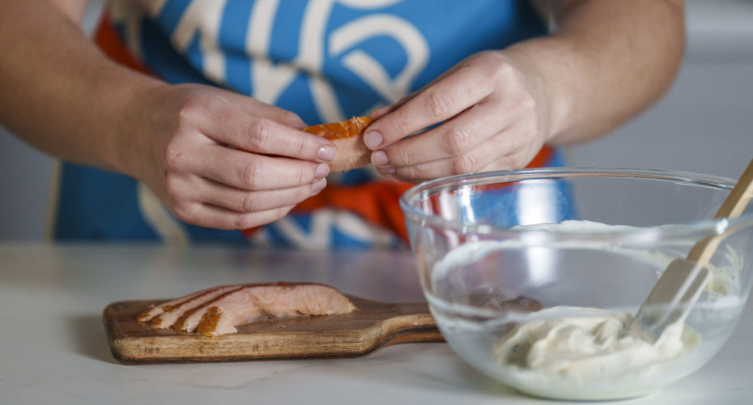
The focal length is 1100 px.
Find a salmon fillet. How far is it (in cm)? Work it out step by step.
Location: (248, 305)
Endpoints: (138, 317), (346, 297)
Span in pixels = √((346 - 138)² + (317 - 297)²) = 209 px
Physical span ≈ 15.5 cm
Distance = focal length × physical span / span in pixels = 1100 × 15.5 / 209 = 81.6 cm
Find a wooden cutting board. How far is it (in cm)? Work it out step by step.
Location: (270, 334)
Endpoints: (108, 339), (438, 330)
Span in pixels = √((438 - 108)² + (339 - 330)²) = 330 px
Physical span ≈ 23.2 cm
Distance = focal length × physical span / span in pixels = 1100 × 23.2 / 330 = 77.3 cm
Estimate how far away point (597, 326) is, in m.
0.681
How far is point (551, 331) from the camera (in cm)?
66.4
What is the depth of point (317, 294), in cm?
82.6
